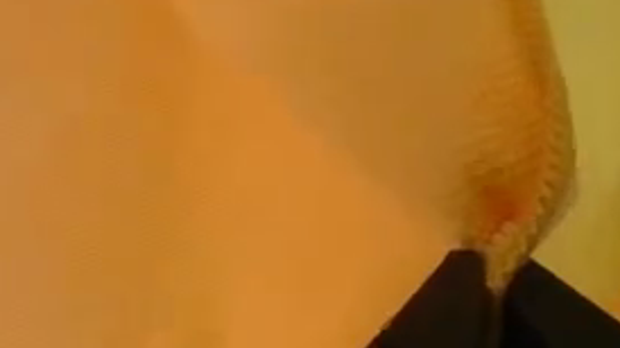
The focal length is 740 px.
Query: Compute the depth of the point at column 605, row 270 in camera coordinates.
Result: 22.8 cm.
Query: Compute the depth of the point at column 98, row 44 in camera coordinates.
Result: 25.0 cm.
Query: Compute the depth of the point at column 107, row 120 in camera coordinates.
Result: 25.2 cm.
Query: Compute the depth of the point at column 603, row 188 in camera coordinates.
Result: 22.8 cm.
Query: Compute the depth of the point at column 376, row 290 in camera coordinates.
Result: 23.2 cm.
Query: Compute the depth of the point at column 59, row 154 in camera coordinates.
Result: 25.5 cm.
